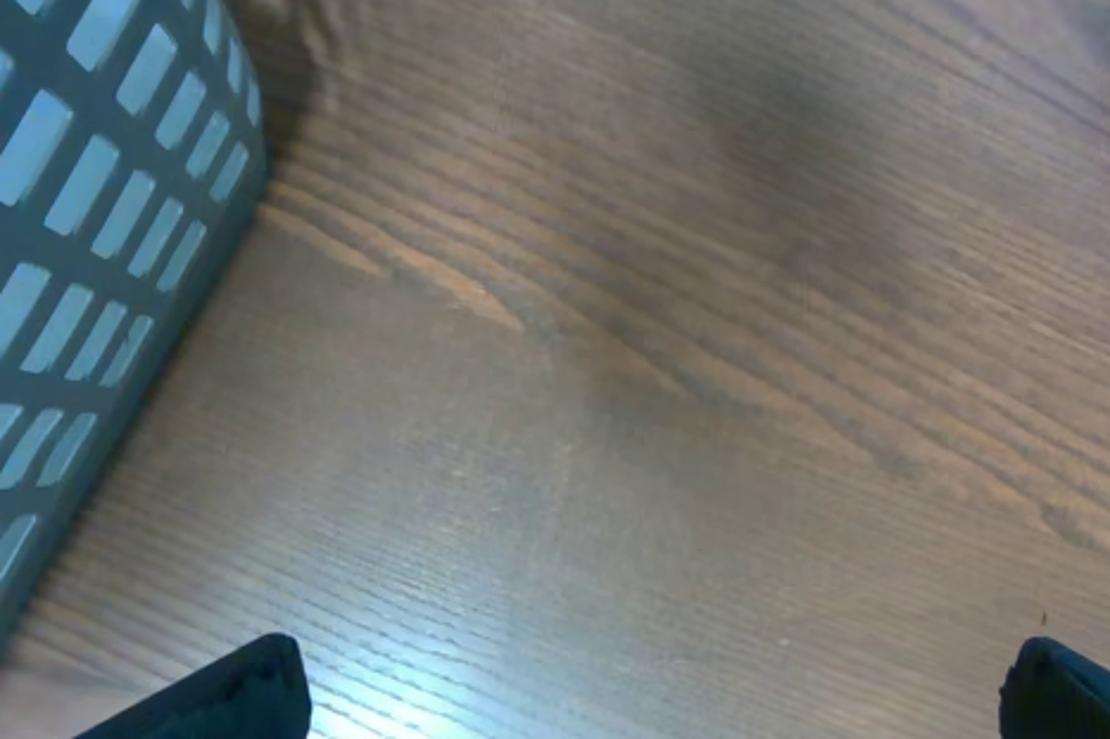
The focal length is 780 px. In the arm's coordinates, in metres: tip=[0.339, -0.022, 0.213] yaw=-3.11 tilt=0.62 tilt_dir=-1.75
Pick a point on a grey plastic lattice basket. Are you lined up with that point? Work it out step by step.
Grey plastic lattice basket: pixel (77, 141)
Spot straight below the gripper: (565, 572)
Error right in the picture ≈ -0.132 m
Error up in the picture ≈ 0.114 m
Picture right, in the arm's axes = (cos(yaw), sin(yaw)) = (cos(-3.11), sin(-3.11)) = (-1.000, -0.032)
Picture up, in the arm's axes = (-sin(yaw), cos(yaw)) = (0.032, -1.000)
Move = error right × picture right + error up × picture up = -0.132 × (-1.000, -0.032) + 0.114 × (0.032, -1.000) = (0.136, -0.110) m
Target = tip + move = (0.339, -0.022) + (0.136, -0.110) = (0.475, -0.132) m
Distance to move = √(0.136² + (-0.110)²) = 0.175 m
Lined up (within 0.02 m)? 0.175 ≥ 0.02, so no
